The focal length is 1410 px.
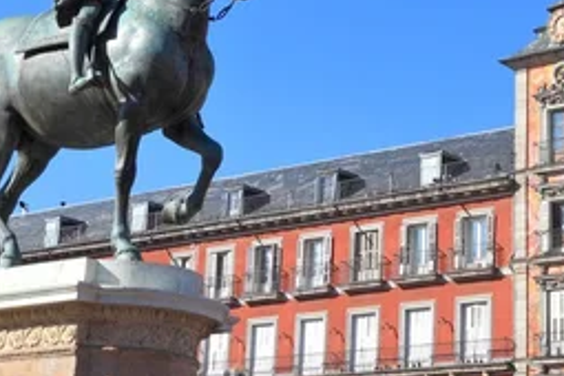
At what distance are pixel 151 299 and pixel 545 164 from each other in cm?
3581

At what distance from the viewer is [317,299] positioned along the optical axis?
156ft

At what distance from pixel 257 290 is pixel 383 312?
5322mm

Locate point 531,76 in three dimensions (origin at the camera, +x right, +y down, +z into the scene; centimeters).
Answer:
(790, -353, 4407)

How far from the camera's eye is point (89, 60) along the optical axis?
882 cm

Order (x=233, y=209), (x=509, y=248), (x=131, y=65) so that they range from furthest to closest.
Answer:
(x=233, y=209), (x=509, y=248), (x=131, y=65)

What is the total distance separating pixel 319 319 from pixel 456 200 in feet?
21.1

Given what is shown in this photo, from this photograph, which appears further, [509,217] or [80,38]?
[509,217]

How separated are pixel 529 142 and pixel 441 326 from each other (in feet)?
21.1

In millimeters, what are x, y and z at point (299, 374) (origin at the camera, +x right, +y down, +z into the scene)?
(611, 6186, 47317)

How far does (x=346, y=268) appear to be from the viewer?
47.1m

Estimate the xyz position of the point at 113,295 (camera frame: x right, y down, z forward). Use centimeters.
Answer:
(-94, 60, 818)

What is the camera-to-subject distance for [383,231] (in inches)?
1838

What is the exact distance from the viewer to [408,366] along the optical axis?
4467 centimetres

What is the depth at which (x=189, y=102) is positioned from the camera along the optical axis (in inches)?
353

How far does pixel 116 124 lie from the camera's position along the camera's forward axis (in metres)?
8.86

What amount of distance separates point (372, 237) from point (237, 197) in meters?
6.72

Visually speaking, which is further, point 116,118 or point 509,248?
point 509,248

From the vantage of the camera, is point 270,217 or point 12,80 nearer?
point 12,80

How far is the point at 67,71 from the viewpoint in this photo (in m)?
9.04

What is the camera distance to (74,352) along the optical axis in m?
8.18

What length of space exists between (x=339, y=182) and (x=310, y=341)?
18.5 ft

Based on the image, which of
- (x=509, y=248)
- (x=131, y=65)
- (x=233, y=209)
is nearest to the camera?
(x=131, y=65)
